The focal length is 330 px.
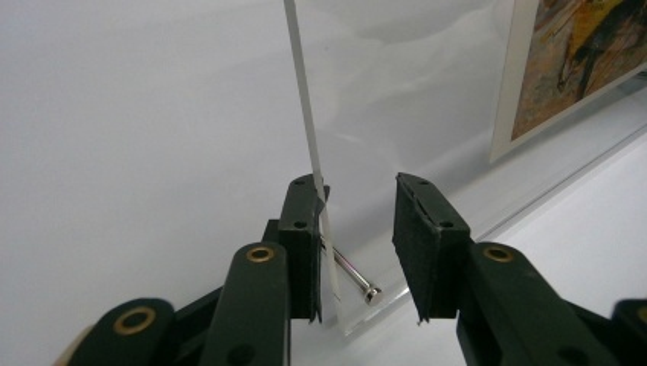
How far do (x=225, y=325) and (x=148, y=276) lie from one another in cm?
11.6

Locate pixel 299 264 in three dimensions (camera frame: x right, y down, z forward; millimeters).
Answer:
(-6, 20, 80)

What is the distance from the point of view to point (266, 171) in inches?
7.55

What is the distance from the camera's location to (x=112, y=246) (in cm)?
15.7

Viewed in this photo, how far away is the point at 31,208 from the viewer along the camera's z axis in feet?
0.54

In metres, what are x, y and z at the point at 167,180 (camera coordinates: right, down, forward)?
(-0.086, -0.001, 0.181)

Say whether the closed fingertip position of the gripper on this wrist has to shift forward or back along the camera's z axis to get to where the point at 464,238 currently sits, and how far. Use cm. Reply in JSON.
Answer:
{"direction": "back", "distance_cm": 3.5}

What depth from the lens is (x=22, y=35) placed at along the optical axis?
242 millimetres

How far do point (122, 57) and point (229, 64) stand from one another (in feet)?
0.25

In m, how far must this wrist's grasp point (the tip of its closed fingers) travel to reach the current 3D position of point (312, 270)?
0.04

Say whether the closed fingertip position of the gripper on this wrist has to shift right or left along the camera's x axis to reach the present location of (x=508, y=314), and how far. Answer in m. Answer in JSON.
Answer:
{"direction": "right", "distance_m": 0.022}

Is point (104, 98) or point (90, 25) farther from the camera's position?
point (90, 25)

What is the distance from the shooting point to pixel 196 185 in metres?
0.18

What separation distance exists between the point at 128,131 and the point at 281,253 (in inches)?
6.79

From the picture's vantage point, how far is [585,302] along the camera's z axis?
16.7 centimetres

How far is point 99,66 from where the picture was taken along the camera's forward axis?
0.758ft

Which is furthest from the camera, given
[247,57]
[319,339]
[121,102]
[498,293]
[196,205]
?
[247,57]

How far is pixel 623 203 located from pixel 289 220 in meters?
0.23

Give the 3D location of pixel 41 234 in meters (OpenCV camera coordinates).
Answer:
(-0.134, 0.024, 0.157)

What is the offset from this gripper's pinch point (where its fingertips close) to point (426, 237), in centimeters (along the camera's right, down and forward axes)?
(1.6, 0.6, -3.0)

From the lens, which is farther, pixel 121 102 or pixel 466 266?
pixel 121 102

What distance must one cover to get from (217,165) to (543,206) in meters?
0.20

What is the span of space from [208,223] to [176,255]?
2.1cm

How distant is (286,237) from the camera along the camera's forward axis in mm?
79

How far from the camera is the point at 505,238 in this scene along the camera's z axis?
0.621ft

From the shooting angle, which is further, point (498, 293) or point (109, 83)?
point (109, 83)

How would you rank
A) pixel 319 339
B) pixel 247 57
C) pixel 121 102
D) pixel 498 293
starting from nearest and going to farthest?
pixel 498 293 < pixel 319 339 < pixel 121 102 < pixel 247 57
